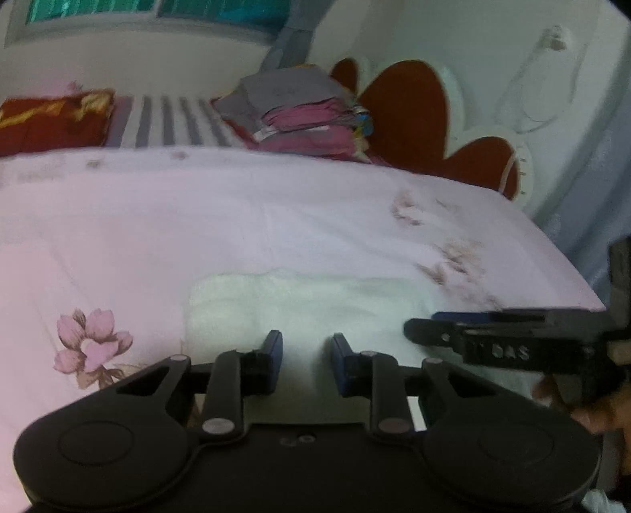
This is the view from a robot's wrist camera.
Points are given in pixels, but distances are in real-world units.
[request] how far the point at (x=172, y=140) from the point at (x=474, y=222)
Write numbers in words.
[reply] thirty-eight inches
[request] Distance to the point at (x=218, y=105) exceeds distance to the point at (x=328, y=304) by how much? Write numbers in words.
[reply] forty-four inches
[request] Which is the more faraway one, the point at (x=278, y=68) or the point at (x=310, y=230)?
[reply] the point at (x=278, y=68)
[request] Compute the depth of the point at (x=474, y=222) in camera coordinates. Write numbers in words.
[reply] twenty inches
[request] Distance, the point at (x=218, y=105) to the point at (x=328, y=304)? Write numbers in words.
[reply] fifty-seven inches
